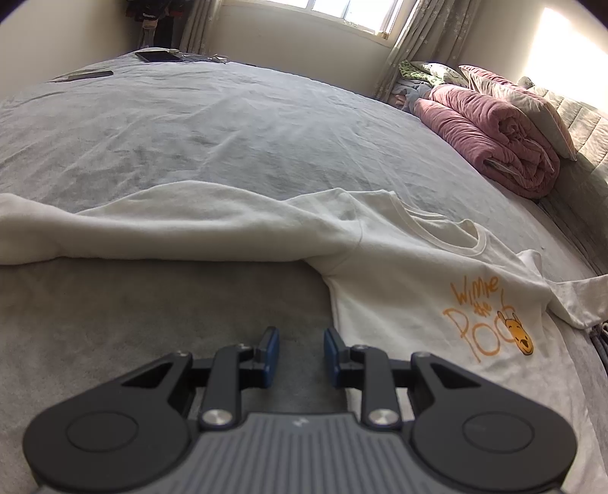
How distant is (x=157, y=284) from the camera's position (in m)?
0.160

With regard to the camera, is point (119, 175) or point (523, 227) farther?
point (523, 227)

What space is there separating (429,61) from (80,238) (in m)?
2.636

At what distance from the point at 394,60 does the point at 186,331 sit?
243.9 centimetres

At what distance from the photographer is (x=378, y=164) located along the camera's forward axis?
1.468ft

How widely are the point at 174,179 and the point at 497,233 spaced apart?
1.728ft

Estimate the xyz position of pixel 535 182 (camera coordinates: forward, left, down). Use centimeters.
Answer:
(84.6, -98.9, -35.6)

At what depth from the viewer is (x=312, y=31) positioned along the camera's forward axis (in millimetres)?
1712

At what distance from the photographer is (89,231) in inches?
5.64

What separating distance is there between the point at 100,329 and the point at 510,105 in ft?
4.037

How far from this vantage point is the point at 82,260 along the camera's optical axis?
15.1cm

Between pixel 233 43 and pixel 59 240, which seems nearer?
pixel 59 240

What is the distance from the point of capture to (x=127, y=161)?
24.8cm

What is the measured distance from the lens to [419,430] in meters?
0.053

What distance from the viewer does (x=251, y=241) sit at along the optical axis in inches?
7.18

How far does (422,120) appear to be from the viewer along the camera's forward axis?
1159 mm

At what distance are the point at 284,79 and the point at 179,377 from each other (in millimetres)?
1171

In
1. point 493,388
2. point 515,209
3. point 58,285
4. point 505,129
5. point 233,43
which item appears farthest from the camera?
point 233,43

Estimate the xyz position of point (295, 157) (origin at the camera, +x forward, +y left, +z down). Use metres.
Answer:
(0.355, 0.006, -0.145)

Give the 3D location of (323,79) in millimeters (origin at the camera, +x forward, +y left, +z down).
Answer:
(1987, -197, -1569)

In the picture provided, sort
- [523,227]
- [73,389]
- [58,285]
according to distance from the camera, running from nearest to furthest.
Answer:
[73,389], [58,285], [523,227]

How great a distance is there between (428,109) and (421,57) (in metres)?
1.238

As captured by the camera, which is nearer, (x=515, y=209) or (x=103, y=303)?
(x=103, y=303)
